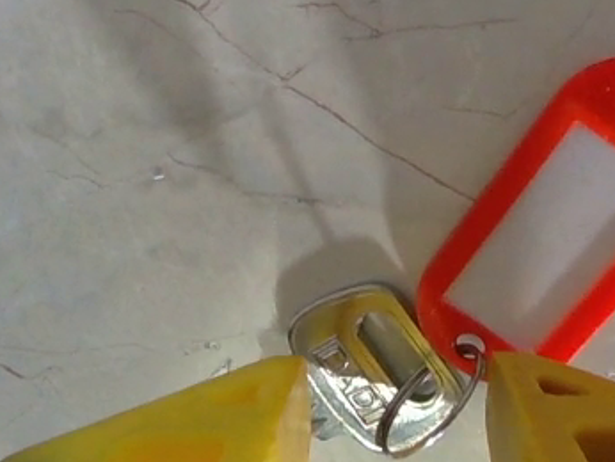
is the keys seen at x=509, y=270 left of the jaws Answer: No.
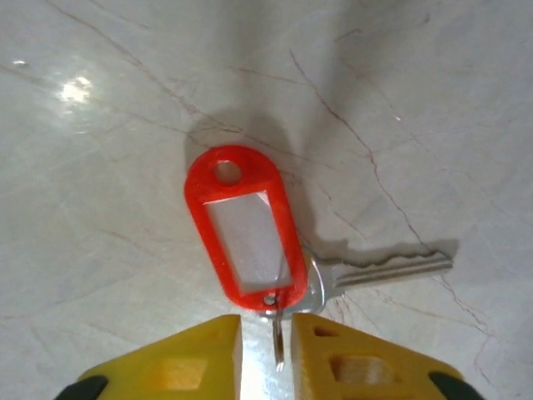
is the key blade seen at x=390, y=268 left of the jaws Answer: No.
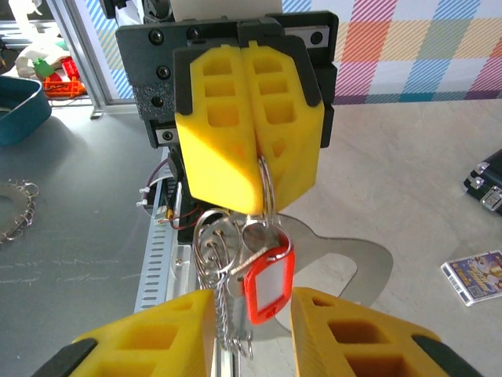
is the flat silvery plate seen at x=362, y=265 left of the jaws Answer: No.
